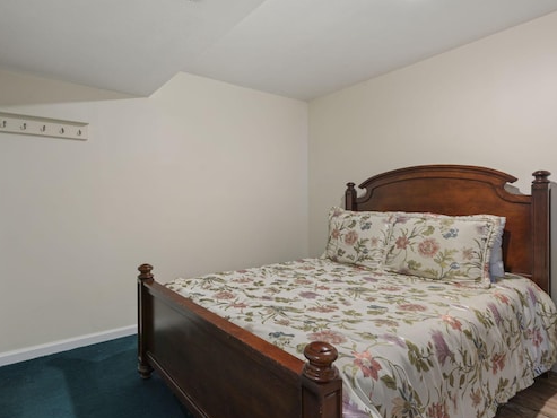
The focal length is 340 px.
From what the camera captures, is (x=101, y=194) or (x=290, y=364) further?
(x=101, y=194)

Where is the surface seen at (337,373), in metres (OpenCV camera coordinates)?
(0.16, 0.46, 0.99)

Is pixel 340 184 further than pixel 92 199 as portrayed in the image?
Yes

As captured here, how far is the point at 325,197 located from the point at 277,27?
1.98 m

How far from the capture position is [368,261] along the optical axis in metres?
2.63

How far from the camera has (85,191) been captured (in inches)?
105

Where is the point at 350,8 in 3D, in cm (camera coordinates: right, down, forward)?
(45, -126, 215)

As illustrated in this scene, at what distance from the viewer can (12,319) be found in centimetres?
239

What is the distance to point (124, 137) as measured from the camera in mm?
2837

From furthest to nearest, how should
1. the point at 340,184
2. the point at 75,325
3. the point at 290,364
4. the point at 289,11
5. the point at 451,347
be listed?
the point at 340,184, the point at 75,325, the point at 289,11, the point at 451,347, the point at 290,364

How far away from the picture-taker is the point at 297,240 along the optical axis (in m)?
4.07

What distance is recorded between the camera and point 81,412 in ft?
5.96

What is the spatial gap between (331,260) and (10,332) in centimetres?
248

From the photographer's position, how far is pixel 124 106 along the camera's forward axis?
283 cm

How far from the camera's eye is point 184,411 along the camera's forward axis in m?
1.85

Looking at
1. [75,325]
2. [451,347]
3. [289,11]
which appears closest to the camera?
[451,347]

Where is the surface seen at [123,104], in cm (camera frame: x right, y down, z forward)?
(-132, -89, 282)

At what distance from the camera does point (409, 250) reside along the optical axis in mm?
2443

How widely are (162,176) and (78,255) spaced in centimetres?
94

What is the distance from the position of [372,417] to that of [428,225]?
1687 mm

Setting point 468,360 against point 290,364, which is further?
point 468,360

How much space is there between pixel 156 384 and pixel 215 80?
106 inches

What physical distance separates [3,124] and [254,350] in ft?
7.86
